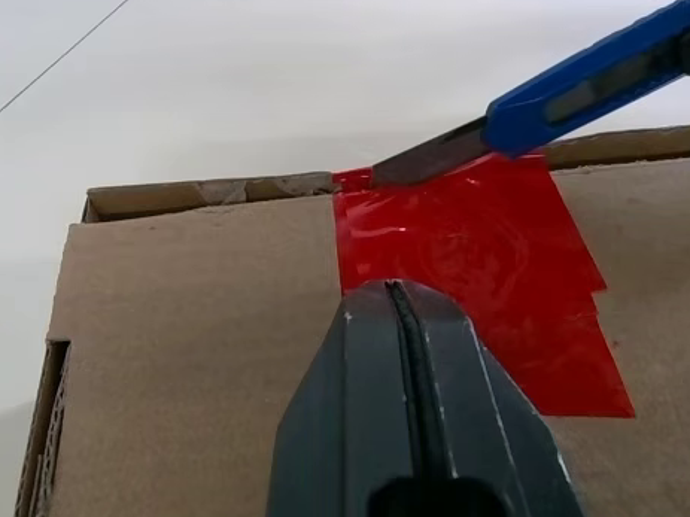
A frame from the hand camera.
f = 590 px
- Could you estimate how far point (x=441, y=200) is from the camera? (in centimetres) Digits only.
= 12.5
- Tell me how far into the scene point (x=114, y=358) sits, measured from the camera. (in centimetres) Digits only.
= 10.2
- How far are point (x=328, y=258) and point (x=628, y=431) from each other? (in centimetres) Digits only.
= 6.0
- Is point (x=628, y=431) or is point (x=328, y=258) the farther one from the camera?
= point (x=328, y=258)
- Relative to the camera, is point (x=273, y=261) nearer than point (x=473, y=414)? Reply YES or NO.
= NO
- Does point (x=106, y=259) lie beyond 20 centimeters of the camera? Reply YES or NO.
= NO
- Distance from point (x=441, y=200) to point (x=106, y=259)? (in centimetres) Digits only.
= 6.9
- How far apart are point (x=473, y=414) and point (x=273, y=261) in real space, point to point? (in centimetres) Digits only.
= 6.0
